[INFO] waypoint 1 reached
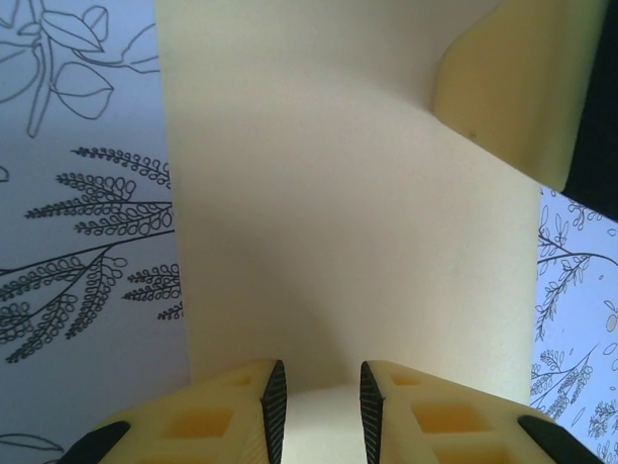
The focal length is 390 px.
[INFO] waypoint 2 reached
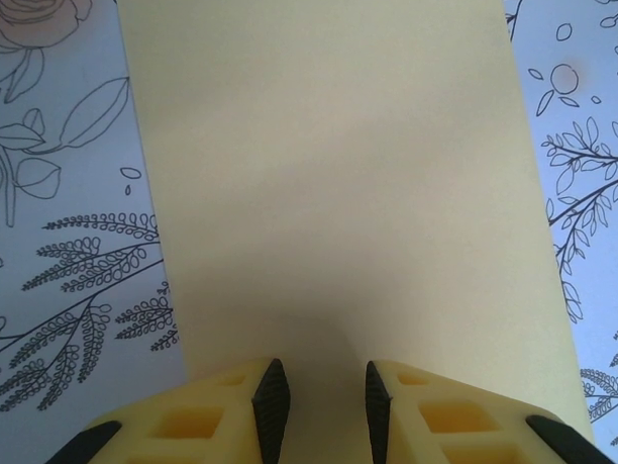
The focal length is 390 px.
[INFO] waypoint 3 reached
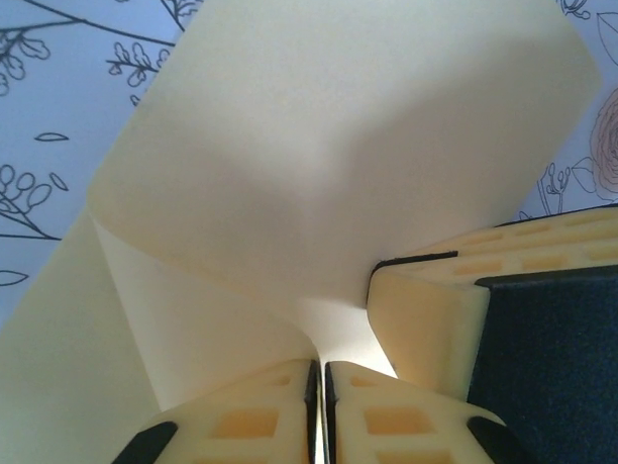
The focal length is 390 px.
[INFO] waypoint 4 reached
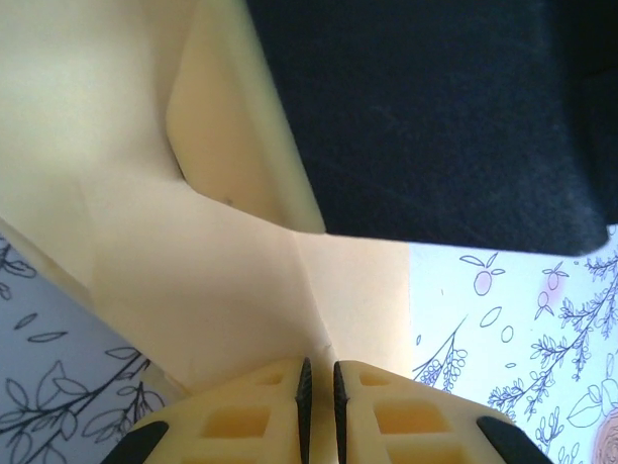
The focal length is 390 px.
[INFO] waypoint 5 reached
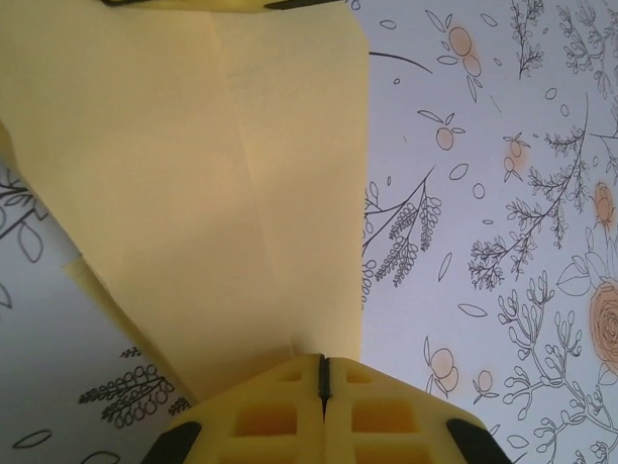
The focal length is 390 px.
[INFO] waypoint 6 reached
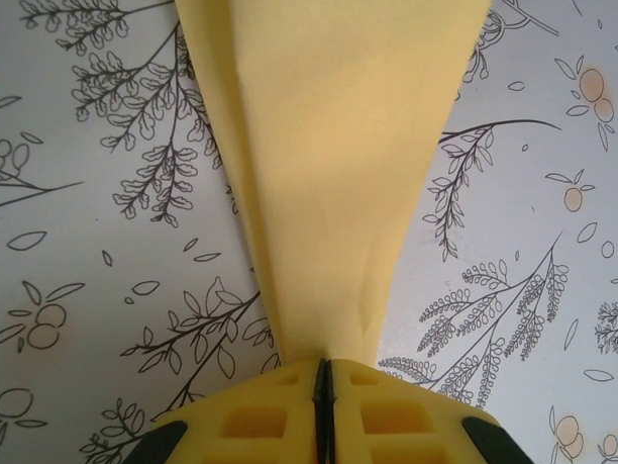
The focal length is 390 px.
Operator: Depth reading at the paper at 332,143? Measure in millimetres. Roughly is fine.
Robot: 97 millimetres
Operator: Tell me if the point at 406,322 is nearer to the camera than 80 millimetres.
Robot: no
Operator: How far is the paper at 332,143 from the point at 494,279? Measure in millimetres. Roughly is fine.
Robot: 63 millimetres
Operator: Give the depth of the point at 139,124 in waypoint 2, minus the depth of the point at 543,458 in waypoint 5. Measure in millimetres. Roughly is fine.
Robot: -44 millimetres
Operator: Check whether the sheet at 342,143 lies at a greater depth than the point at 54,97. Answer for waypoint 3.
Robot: yes
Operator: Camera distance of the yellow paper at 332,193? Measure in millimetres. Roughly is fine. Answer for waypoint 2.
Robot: 98 millimetres
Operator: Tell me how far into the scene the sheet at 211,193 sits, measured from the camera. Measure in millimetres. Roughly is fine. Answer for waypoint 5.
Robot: 89 millimetres
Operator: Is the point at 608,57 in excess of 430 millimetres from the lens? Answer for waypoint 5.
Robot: no
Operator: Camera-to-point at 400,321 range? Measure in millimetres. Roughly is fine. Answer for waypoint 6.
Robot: 103 millimetres
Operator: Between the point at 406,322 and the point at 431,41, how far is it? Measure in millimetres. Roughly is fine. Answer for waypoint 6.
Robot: 79 millimetres
